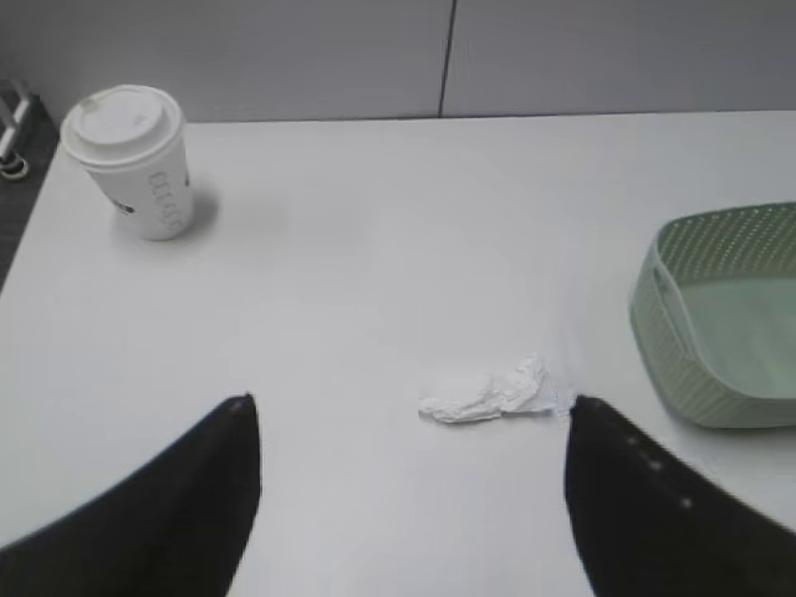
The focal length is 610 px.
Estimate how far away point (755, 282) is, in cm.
53.5
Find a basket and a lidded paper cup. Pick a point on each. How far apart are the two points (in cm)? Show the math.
Basket: at (721, 319), depth ≈ 51.5 cm
Lidded paper cup: at (133, 159), depth ≈ 44.7 cm
Difference in the image plane ≈ 47.8 cm
Depth difference = 51.5 − 44.7 = 6.8 cm
Straight-line distance = √(difference in the image plane² + depth difference²) = √(47.8² + 6.8²) = 48.3 cm
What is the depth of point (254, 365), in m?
0.485
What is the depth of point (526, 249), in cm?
55.6
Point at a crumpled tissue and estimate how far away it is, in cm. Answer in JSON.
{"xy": [491, 392], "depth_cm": 46.4}
